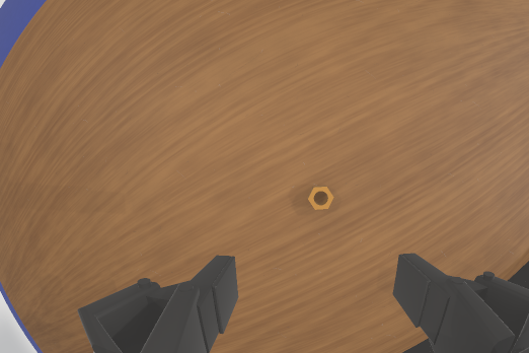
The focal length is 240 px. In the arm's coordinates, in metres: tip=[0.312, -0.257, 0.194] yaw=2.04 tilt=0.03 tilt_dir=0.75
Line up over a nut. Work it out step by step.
Nut: pixel (325, 202)
Going straight down, the gripper lands at: (305, 213)
Error right in the picture ≈ 0.018 m
Error up in the picture ≈ 0.012 m
Picture right, in the arm's axes = (cos(yaw), sin(yaw)) = (cos(2.04), sin(2.04)) = (-0.452, 0.892)
Picture up, in the arm's axes = (-sin(yaw), cos(yaw)) = (-0.892, -0.452)
Move = error right · picture right + error up · picture up = 0.018 · (-0.452, 0.892) + 0.012 · (-0.892, -0.452) = (-0.019, 0.011) m
Target = tip + move = (0.312, -0.257) + (-0.019, 0.011) = (0.293, -0.246) m
Length of the move = √((-0.019)² + 0.011²) = 0.022 m
Lined up already (within 0.02 m)? 0.022 ≥ 0.02, so no
